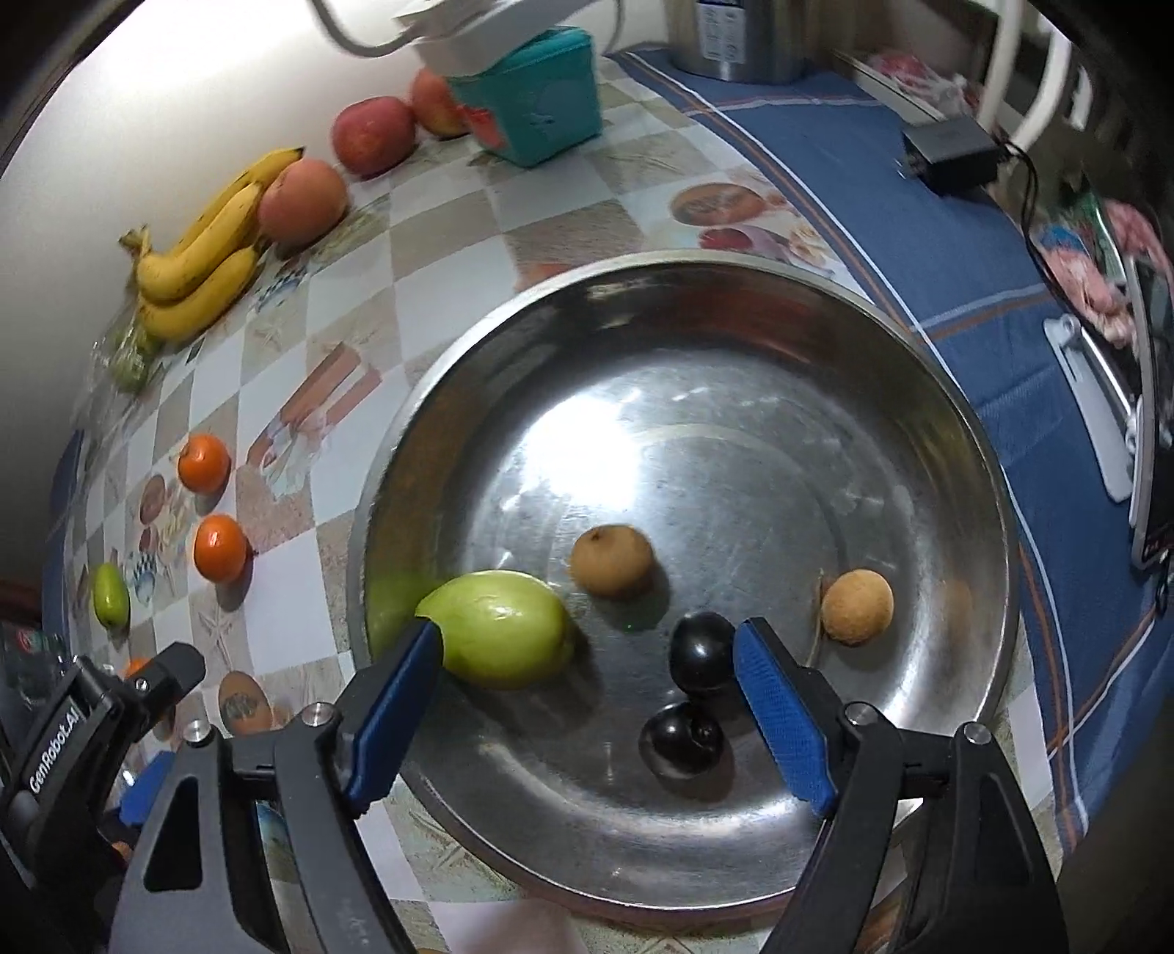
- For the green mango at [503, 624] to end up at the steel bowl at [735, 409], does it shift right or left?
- right
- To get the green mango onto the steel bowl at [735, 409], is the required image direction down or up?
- up
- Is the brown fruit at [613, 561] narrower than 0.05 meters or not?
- yes
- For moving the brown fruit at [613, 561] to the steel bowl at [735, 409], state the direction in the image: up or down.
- up
